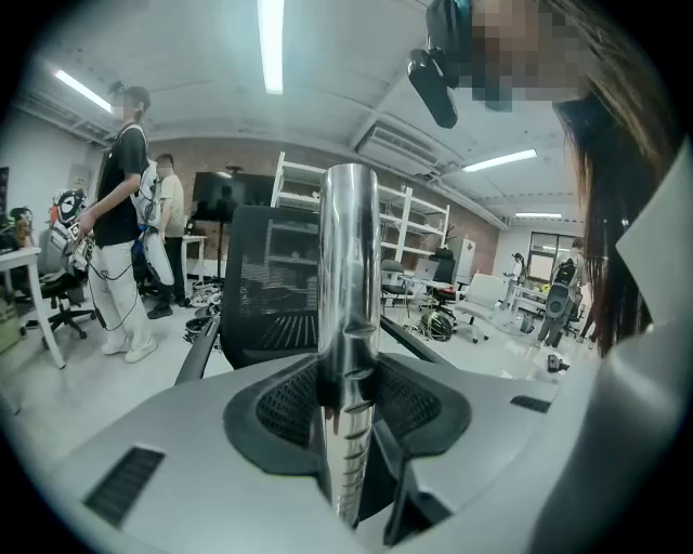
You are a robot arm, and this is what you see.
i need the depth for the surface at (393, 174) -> Around 3.16 m.
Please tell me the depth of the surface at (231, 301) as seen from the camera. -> Maybe 0.38 m.
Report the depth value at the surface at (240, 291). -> Approximately 0.40 m.
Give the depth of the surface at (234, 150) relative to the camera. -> Maybe 2.18 m.
